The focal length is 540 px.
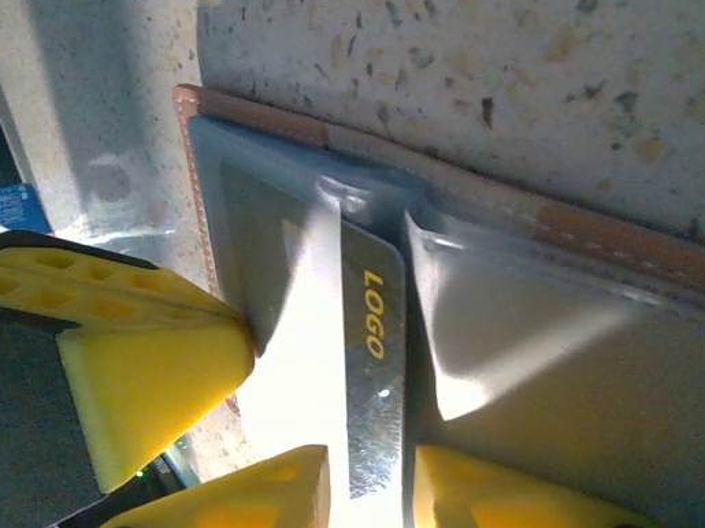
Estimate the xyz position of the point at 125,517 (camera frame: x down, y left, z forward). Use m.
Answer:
(0.031, 0.028, 0.066)

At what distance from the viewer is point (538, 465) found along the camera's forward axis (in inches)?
2.94

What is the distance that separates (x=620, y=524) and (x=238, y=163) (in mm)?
85

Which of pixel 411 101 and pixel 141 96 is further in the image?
pixel 141 96

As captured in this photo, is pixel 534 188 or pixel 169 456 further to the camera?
pixel 169 456

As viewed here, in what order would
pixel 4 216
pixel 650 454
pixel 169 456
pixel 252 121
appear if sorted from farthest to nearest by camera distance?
pixel 4 216
pixel 169 456
pixel 252 121
pixel 650 454

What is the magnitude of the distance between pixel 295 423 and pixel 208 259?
2.04 inches

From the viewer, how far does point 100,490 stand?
105mm

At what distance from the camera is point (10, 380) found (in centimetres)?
9.8

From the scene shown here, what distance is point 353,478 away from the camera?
109 mm

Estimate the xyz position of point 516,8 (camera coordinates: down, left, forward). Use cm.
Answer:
(-2.8, -1.8, 5.9)

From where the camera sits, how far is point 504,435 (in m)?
0.077

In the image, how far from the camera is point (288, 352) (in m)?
0.115

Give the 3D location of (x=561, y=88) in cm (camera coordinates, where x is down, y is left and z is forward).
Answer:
(-1.9, -2.3, 5.9)

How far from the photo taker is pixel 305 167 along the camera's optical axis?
0.282 ft

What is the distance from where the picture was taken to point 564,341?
0.064m

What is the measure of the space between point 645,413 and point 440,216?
1.34 inches

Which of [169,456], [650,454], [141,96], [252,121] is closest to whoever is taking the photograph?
[650,454]

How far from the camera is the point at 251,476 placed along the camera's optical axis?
0.077m

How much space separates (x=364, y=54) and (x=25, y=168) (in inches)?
19.23

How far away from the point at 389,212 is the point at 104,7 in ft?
0.463

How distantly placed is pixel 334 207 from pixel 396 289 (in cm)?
1.6

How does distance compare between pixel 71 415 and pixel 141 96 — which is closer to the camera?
pixel 71 415
